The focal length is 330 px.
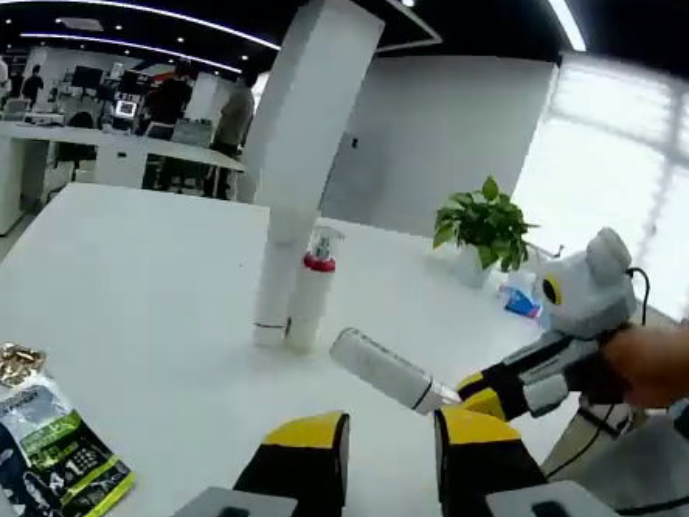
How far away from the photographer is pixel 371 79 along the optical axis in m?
3.649

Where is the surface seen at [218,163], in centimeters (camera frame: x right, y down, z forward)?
(-96.0, -69.8, 225.7)

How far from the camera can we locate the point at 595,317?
0.181 meters

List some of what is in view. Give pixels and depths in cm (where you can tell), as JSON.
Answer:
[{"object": "potted plant", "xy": [484, 224], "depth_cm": 104.2}, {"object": "white pillar", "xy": [311, 103], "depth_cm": 265.3}, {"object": "green packet", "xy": [39, 452]}, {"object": "small gold wrapper", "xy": [16, 365]}, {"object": "tube", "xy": [280, 287], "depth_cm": 39.1}, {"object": "table", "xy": [140, 287], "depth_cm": 42.9}]

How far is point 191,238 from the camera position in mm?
688

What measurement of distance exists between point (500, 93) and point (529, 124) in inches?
17.73

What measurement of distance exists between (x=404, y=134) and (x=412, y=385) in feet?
10.969

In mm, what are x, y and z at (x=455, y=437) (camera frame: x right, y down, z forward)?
(31, 53, 82)

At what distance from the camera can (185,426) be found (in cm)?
24.7

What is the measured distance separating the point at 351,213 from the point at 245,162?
1.324 metres

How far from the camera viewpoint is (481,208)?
1.064 metres

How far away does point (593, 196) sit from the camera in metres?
1.881

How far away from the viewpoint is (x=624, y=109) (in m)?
1.626

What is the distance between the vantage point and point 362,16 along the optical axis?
2.454 metres

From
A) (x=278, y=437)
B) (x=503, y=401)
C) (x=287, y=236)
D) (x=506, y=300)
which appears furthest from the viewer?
(x=506, y=300)

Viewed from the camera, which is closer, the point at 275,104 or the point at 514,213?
the point at 514,213

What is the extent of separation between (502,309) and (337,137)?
2.462 metres

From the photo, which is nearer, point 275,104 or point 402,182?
point 275,104
